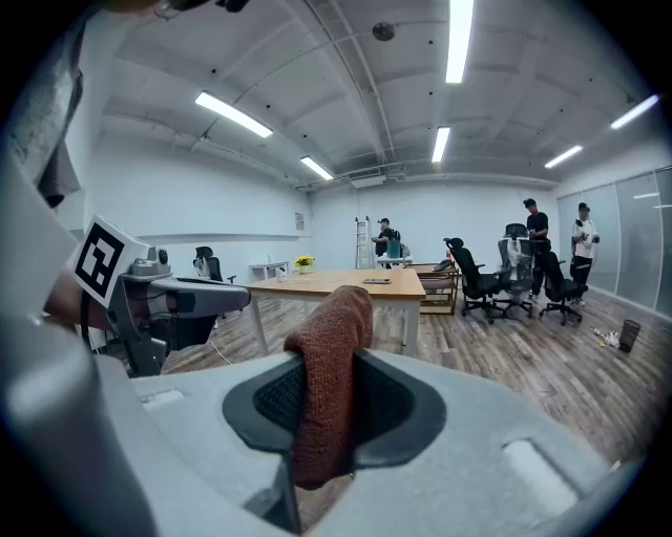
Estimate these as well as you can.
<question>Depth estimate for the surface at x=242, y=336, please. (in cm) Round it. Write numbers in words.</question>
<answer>one hundred seventy-three centimetres</answer>
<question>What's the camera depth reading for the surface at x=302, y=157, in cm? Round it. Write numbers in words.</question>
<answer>two hundred seventy-one centimetres</answer>
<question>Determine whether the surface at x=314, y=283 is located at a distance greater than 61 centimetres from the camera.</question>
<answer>yes</answer>
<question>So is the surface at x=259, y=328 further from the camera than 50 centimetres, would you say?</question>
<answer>yes</answer>
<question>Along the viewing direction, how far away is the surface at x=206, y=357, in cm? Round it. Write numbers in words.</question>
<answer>one hundred twenty-four centimetres</answer>
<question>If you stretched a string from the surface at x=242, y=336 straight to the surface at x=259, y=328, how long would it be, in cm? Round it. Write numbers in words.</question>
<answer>ninety centimetres</answer>
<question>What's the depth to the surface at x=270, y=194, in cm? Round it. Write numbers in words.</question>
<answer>three hundred eighty-two centimetres</answer>
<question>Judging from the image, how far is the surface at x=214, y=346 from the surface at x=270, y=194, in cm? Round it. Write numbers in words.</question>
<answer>three hundred seventy-eight centimetres</answer>
